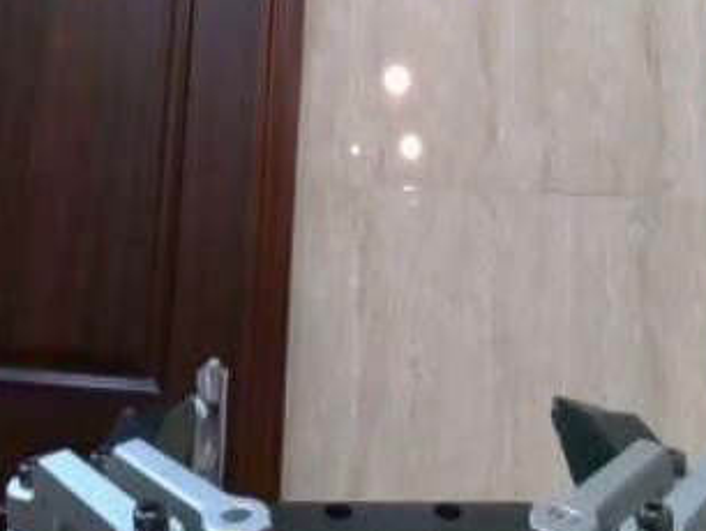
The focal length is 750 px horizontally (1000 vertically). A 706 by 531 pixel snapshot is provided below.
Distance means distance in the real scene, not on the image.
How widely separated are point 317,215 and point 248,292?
11.0 cm

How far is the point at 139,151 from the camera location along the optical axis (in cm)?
106.3

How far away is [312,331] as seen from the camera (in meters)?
0.917

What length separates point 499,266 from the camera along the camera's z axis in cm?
90.4

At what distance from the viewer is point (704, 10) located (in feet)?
2.993

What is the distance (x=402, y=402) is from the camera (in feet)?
2.951

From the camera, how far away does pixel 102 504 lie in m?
0.147

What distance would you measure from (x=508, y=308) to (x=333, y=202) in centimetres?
23.1

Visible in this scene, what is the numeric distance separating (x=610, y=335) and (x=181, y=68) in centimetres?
63.9

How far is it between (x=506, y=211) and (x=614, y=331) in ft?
0.529

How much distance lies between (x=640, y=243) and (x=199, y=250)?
1.869 ft

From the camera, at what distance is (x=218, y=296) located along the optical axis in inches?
40.47

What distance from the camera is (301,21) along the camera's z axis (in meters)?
0.936

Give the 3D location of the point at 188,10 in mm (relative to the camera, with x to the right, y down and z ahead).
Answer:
(-242, -281, 1077)

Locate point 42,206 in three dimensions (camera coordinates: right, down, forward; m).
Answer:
(-0.448, -0.065, 1.070)

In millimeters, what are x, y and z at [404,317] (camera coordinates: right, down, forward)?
(62, 45, 909)

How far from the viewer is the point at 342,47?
947 millimetres

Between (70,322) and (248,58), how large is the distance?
14.64 inches
